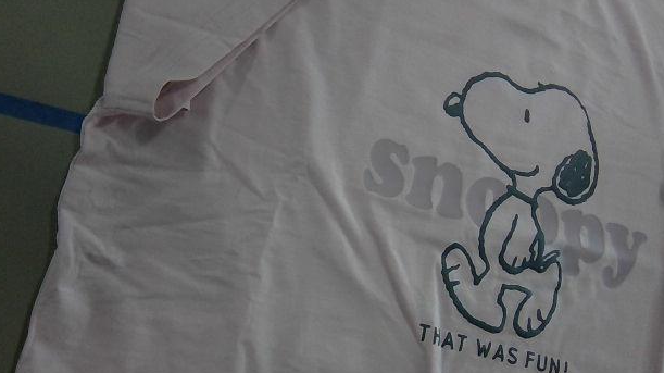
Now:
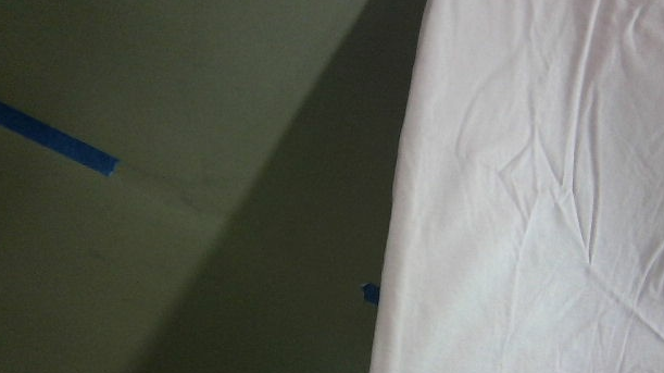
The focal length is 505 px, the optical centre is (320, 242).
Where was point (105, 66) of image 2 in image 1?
out of view
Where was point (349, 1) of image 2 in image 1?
out of view
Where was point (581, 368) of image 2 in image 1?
out of view
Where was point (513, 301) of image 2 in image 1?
out of view
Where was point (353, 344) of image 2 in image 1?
out of view
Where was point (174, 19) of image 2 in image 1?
out of view
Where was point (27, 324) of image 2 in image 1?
out of view
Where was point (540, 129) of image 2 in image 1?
out of view
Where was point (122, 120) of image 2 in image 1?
out of view
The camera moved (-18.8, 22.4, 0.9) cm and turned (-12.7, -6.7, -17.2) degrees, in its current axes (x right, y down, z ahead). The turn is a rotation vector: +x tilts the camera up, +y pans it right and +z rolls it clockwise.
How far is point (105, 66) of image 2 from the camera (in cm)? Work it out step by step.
Same point in image 1: out of view, so can't triangulate
Depth by eye ≈ 24.4 cm
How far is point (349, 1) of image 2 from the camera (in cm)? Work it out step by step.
Same point in image 1: out of view, so can't triangulate
Depth by eye ≈ 25.7 cm
